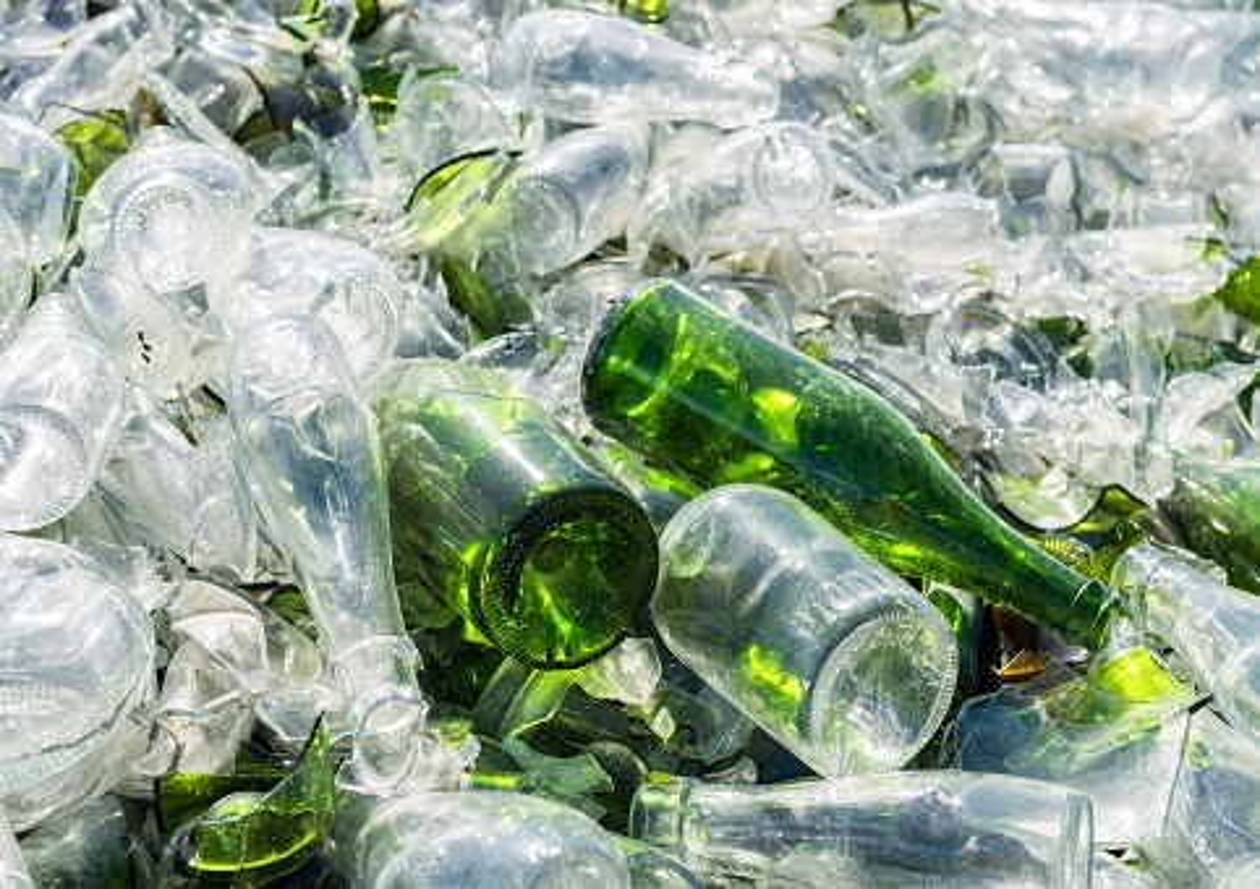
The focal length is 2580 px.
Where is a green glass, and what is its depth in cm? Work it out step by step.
Pixel: (814, 453)
Endpoints: (599, 333), (1107, 620)
Span in the image = √((1107 − 599)² + (620 − 333)²) = 583 px
Real span ≈ 28.5 cm
Depth = focal length × real span ÷ span in the image = 2580 × 28.5 ÷ 583 = 126.1 cm
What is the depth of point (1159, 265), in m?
1.638
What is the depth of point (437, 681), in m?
1.247
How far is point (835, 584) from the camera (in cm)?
111.5
